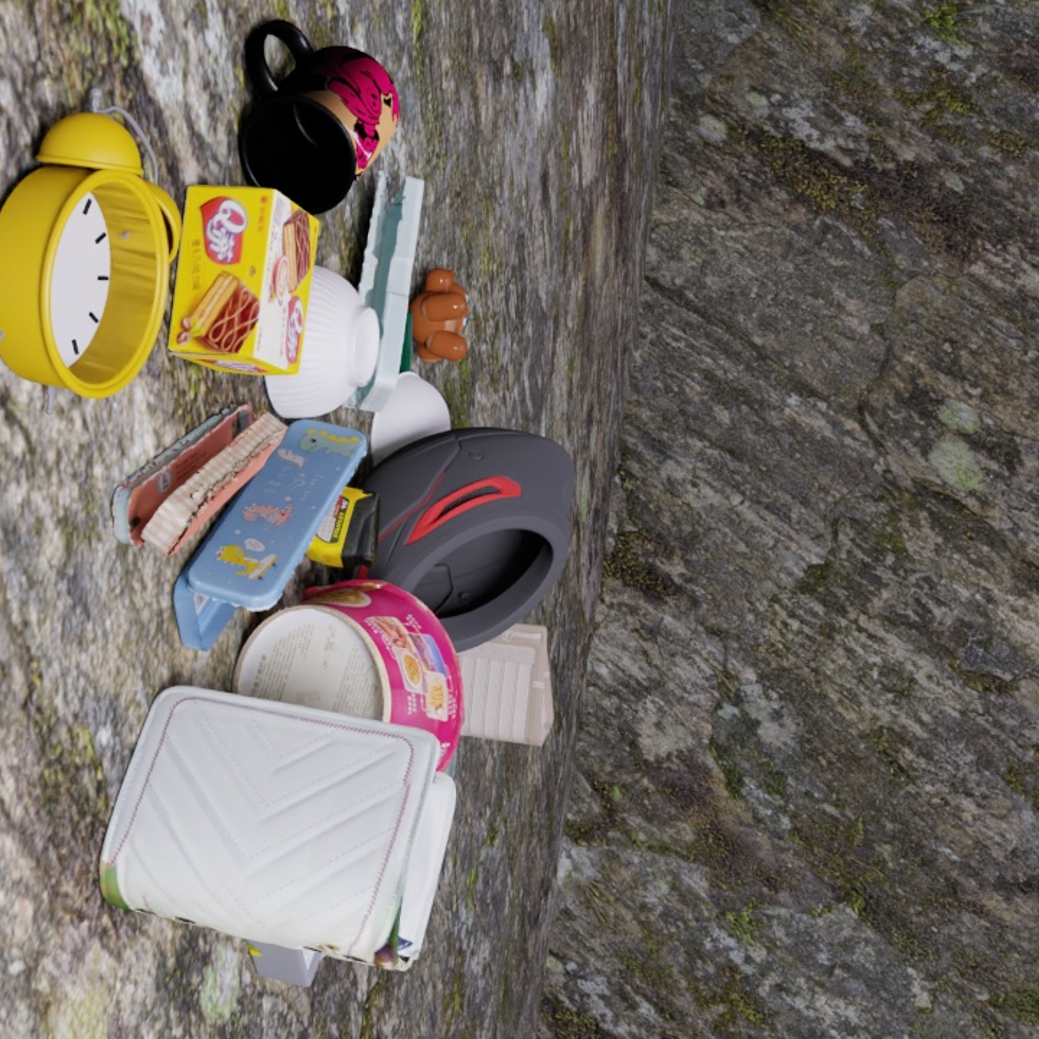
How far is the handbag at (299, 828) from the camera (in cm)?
83.4
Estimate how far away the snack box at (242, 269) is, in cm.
83.8
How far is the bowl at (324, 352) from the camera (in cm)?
99.7
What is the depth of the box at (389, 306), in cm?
111.1
